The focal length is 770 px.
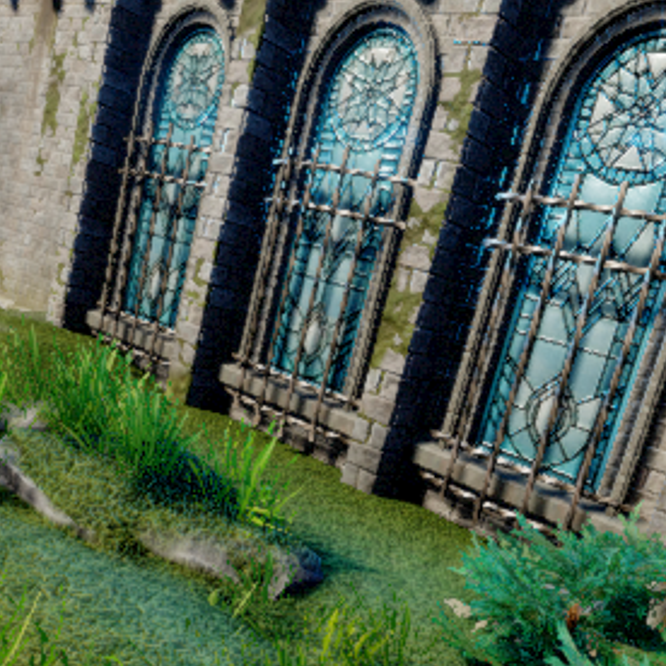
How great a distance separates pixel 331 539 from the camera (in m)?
5.96

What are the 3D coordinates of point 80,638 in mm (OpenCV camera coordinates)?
(-1253, 1537, 3709)

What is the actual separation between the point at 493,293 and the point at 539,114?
154cm

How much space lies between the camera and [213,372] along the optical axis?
9.44 meters

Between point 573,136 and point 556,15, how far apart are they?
1.05m

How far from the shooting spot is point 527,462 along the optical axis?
6.81 metres

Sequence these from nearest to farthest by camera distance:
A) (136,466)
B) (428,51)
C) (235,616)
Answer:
(235,616)
(136,466)
(428,51)

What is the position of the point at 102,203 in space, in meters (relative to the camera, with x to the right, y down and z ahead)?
(-3.16, -1.65, 11.44)

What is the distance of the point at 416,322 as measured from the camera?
7219 mm

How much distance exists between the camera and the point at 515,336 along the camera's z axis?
279 inches

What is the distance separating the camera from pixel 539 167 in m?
7.07

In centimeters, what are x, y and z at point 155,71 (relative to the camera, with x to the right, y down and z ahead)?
(-227, -327, 1106)

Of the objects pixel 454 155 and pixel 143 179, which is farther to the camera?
pixel 143 179

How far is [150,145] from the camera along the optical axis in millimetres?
11119

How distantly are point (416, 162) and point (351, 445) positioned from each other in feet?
9.26

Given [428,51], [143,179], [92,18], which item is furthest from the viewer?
[92,18]

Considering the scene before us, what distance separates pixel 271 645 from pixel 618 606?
199 centimetres

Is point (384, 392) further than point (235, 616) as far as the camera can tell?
Yes

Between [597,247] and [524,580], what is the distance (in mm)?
3775

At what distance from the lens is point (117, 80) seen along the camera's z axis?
11281 millimetres

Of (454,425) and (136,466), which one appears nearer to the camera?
(136,466)

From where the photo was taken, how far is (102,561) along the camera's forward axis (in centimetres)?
468

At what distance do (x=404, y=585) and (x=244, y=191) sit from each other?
17.8ft
